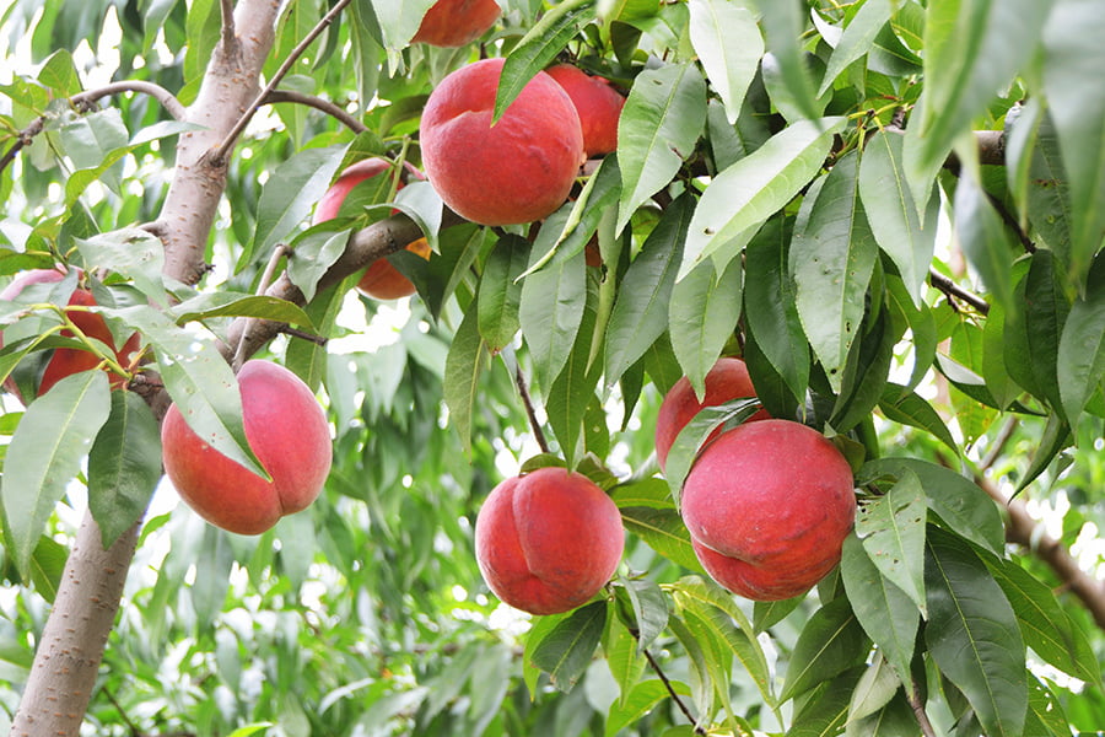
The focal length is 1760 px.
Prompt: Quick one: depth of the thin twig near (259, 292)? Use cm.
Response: 98.2 centimeters

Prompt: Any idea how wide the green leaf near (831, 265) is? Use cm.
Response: 3.6 centimeters

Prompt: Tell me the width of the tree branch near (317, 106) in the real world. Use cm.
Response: 0.7 centimeters

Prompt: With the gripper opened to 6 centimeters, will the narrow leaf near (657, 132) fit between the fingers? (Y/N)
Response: Y

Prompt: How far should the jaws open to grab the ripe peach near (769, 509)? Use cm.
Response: 8.1 centimeters

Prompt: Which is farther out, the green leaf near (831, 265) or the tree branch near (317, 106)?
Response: The tree branch

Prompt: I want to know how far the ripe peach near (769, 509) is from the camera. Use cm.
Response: 81.8 centimeters

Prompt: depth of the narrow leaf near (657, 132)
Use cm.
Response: 78.6 centimeters

